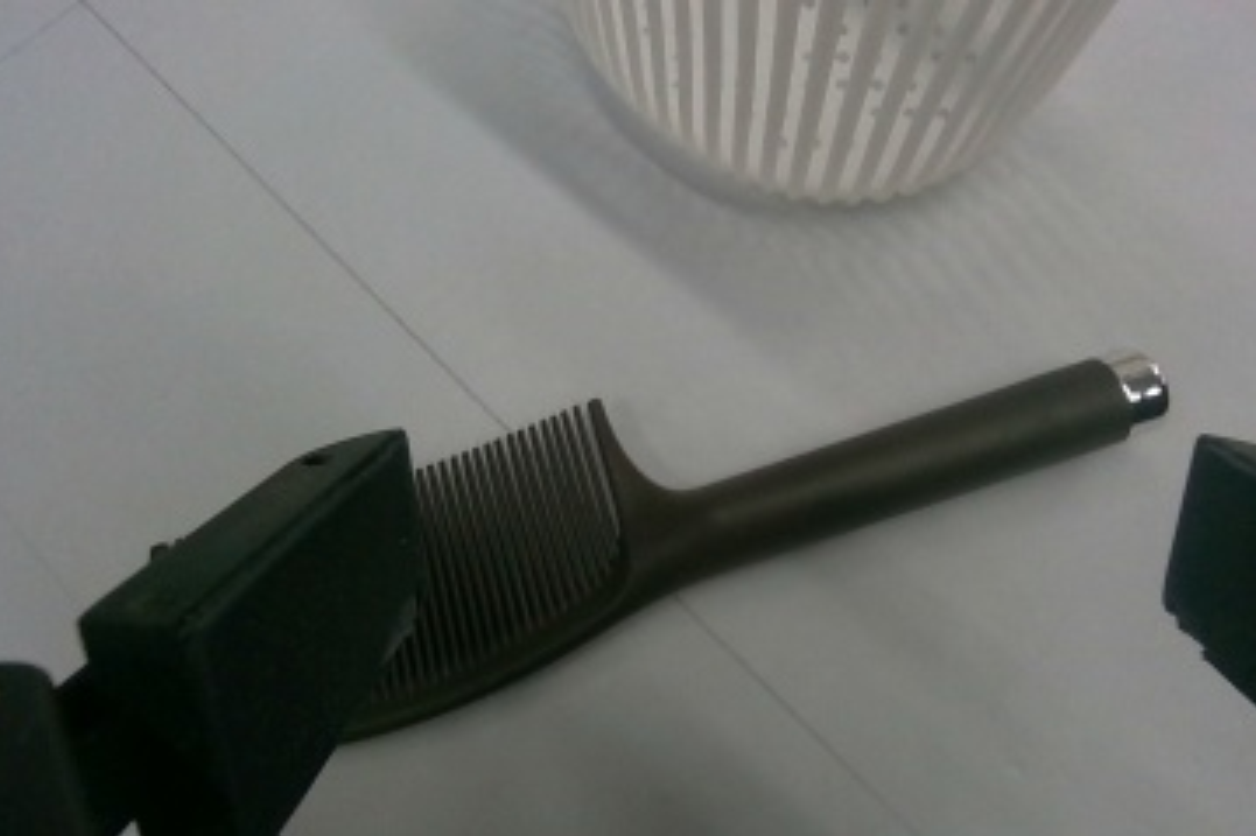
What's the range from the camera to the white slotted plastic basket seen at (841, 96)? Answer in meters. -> About 0.138 meters from the camera.
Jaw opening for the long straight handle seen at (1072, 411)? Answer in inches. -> Best guess: 0.7 inches.
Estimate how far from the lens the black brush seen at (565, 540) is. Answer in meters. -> 0.160 meters.
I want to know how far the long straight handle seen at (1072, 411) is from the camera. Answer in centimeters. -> It's roughly 15.5 centimeters from the lens.
